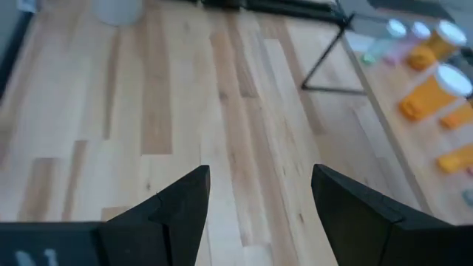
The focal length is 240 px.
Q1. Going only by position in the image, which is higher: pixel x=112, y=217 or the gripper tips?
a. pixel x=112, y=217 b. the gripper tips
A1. b.

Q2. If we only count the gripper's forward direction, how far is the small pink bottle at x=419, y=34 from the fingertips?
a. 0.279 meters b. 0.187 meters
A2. a.

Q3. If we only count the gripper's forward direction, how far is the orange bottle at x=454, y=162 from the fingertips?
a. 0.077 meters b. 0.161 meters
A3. b.

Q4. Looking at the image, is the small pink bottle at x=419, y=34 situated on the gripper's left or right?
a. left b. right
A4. b.

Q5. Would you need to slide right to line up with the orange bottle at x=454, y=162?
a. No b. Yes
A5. b.

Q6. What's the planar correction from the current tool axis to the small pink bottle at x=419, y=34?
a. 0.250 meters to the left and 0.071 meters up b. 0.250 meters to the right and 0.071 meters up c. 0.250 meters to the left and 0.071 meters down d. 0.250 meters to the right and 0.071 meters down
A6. b.

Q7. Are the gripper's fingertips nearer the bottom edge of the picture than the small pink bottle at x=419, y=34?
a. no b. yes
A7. b.

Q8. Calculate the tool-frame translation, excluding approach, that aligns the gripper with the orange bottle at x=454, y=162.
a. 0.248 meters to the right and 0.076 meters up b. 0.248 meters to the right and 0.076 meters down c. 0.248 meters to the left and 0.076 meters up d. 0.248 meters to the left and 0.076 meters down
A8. b.

